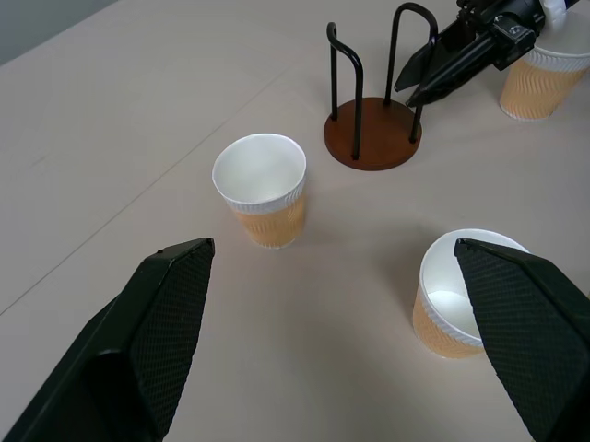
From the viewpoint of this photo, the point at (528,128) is 38.1 centimetres away.
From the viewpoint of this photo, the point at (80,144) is 45.1 centimetres away.
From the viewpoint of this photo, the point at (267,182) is 32.5 centimetres away.
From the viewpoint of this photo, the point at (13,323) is 33.0 centimetres away.
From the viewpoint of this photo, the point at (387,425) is 25.7 centimetres away.
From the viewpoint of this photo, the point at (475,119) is 39.5 centimetres away.
